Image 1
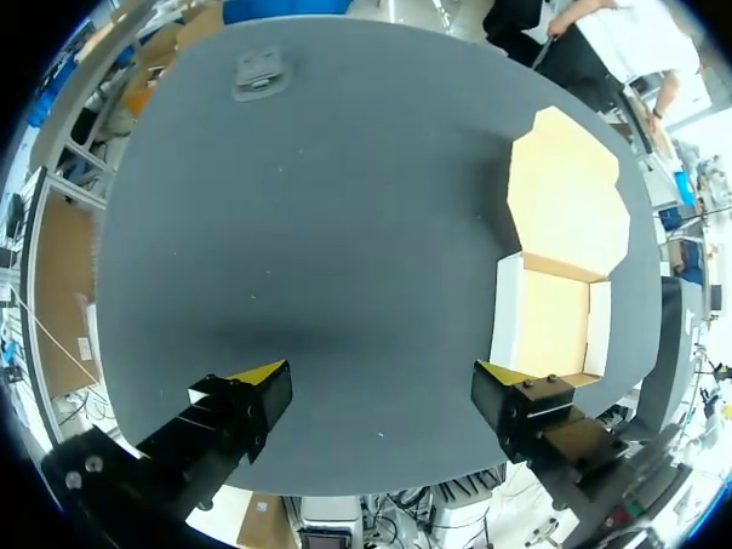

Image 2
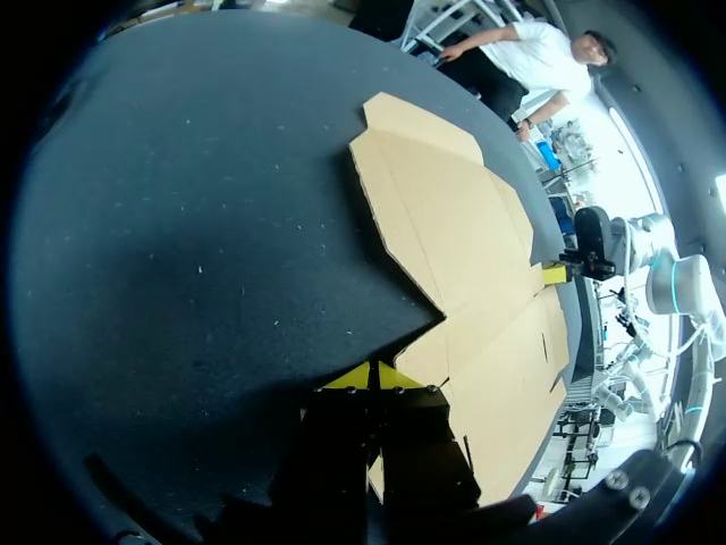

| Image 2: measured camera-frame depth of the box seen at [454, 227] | 166 millimetres. |
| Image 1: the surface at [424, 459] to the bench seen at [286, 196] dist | 317 millimetres. |
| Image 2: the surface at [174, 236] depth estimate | 70 millimetres. |
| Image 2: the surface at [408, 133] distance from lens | 173 millimetres. |
